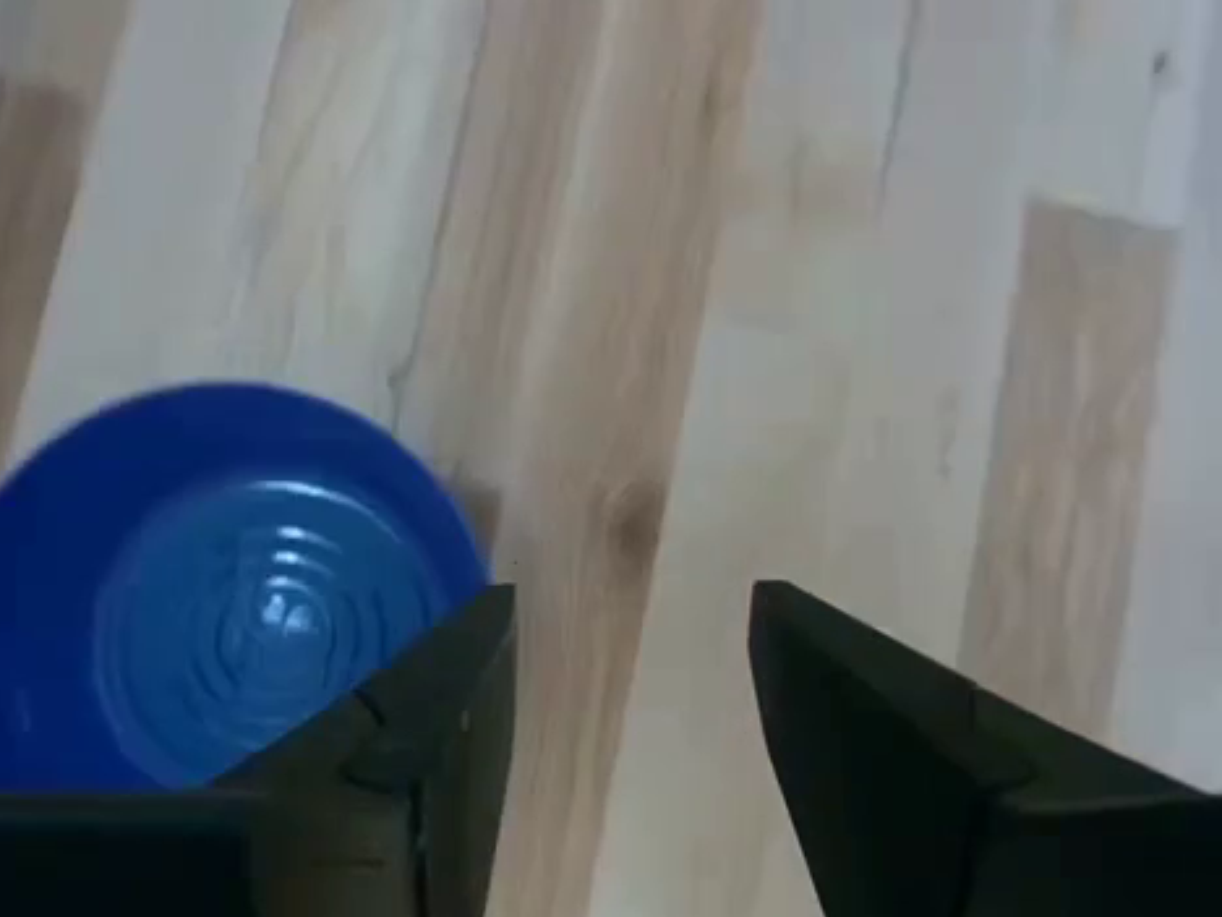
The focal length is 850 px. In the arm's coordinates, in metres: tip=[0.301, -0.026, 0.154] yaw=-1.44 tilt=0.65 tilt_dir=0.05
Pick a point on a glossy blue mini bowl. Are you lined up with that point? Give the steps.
Glossy blue mini bowl: pixel (220, 549)
Going straight down, the gripper lands at: (575, 687)
Gap right in the image ≈ -0.093 m
Gap up in the image ≈ 0.034 m
Image right, in the arm's axes = (cos(yaw), sin(yaw)) = (cos(-1.44), sin(-1.44)) = (0.130, -0.991)
Image up, in the arm's axes = (-sin(yaw), cos(yaw)) = (0.991, 0.130)
Move = gap right · image right + gap up · image up = -0.093 · (0.130, -0.991) + 0.034 · (0.991, 0.130) = (0.022, 0.097) m
New position = tip + move = (0.301, -0.026) + (0.022, 0.097) = (0.323, 0.071) m
Distance to move = √(0.022² + 0.097²) = 0.099 m
Lined up (within 0.02 m)? 0.099 ≥ 0.02, so no
